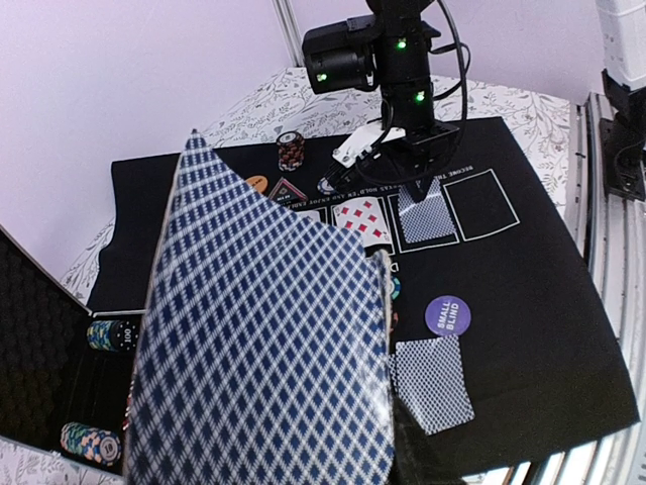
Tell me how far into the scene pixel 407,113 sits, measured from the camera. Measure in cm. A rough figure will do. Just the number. 33
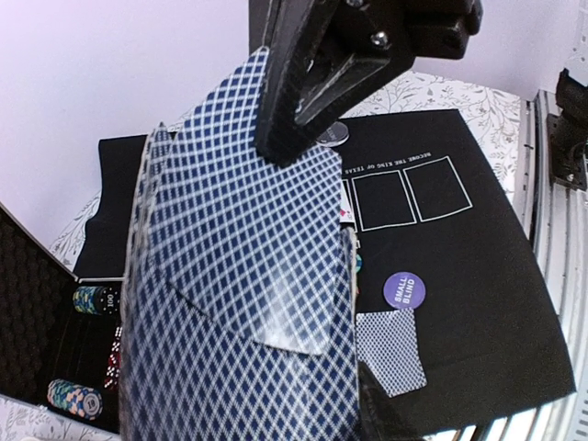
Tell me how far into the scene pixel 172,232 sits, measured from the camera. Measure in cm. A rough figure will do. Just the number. 7
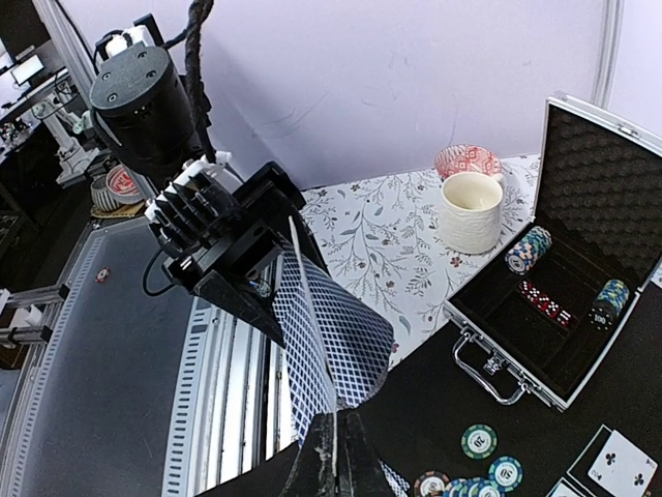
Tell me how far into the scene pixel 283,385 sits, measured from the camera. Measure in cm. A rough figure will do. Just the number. 42
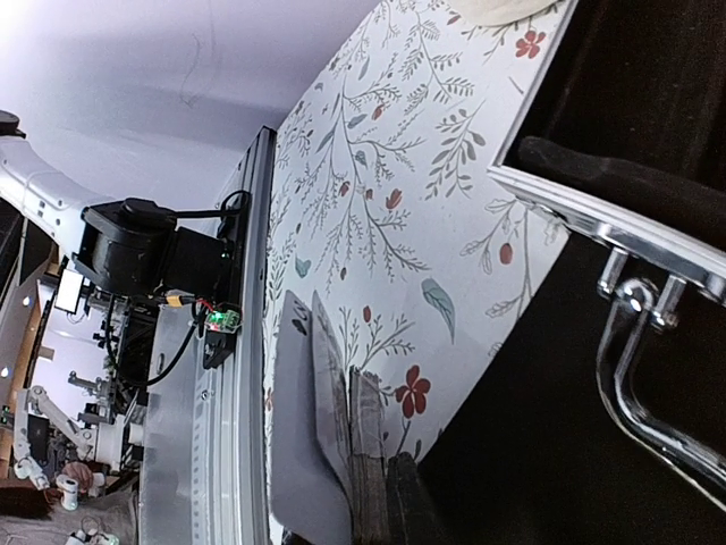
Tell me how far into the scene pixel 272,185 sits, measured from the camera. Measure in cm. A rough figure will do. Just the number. 37
